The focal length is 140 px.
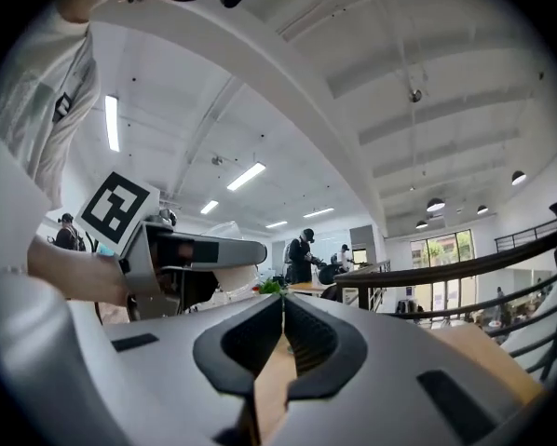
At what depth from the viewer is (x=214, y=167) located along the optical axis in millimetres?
3835

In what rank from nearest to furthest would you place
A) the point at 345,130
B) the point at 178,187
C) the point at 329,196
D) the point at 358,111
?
the point at 358,111 → the point at 345,130 → the point at 178,187 → the point at 329,196

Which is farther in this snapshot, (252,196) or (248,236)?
(248,236)

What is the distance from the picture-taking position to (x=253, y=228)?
7206 mm

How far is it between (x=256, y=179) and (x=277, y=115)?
2.35m

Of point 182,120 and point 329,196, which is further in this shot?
point 329,196

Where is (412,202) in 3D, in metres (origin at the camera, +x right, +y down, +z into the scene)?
(6.304, -1.004, 5.114)

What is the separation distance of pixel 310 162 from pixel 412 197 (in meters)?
5.15

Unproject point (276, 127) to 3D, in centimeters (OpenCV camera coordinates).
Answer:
(-5.9, -205.4, 269.2)

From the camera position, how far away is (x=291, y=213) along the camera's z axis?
7261mm

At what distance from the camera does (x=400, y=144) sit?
276.9 cm

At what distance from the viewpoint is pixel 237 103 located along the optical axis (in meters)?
2.12

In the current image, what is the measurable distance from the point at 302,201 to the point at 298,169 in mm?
2159

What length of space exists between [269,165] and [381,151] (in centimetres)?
318.2

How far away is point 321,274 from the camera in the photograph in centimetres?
101.8

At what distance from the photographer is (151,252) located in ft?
0.34

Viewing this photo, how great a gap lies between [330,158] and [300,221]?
5.59 m

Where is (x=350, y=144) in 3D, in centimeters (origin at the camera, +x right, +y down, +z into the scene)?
(177.0, -194.5, 300.2)

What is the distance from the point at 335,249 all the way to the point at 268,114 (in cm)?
532.2

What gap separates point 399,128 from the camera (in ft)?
7.37

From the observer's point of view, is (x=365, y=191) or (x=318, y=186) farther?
(x=318, y=186)

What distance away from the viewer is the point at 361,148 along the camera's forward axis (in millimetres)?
3121

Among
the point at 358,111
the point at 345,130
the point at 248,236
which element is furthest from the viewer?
the point at 248,236
